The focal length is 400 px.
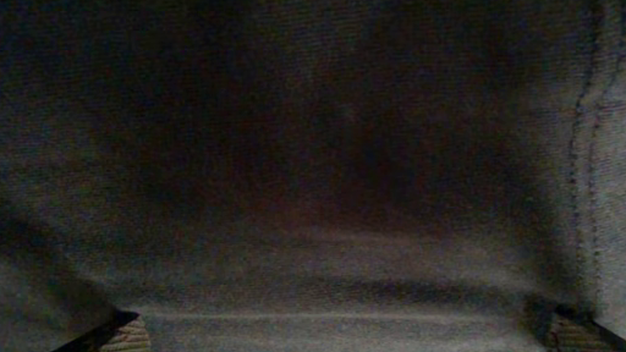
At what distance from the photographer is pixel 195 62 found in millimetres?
67

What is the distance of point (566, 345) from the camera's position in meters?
0.084

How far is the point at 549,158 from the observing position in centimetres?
7.1

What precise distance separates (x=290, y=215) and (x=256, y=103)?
2.4cm

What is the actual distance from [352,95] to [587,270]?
6.6 cm

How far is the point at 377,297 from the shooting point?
9.1 cm

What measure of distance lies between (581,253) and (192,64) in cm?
8.6

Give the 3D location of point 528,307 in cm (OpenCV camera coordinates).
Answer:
(5.2, 3.2, 9.1)

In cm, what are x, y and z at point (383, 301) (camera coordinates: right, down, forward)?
(1.7, 3.0, 9.2)

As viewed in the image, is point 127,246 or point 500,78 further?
point 127,246

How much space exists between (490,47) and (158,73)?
0.180 feet

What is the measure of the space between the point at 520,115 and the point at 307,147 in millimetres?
38

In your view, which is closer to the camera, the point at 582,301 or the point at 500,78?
the point at 500,78

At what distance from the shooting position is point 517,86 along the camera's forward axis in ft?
0.214

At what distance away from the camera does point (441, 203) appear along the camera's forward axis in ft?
0.257

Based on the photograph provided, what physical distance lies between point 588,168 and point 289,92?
0.189 ft

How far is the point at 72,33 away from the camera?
0.066 metres

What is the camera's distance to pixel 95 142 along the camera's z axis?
7.6 cm

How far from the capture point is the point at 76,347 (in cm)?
7.6

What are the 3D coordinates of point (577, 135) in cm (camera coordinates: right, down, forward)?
(4.8, -0.7, 6.8)
